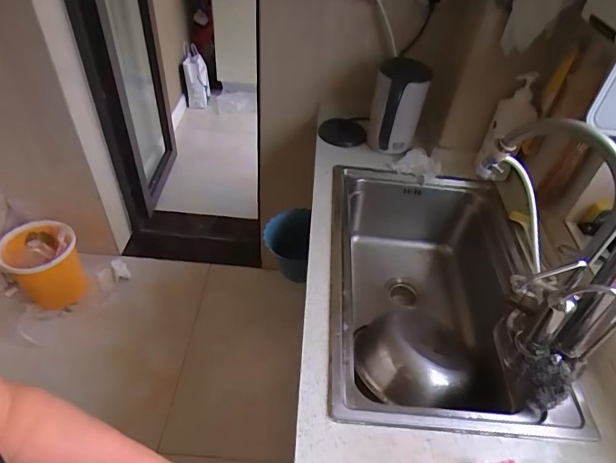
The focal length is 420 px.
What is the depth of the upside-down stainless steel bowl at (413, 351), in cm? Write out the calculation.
Opposite edges: (354, 362), (472, 362)
Physical size ≈ 24.0 cm
Apparent size = 472 - 354 = 118 px
Depth = focal length * physical size / apparent size = 420 * 24.0 / 118 = 85.4 cm
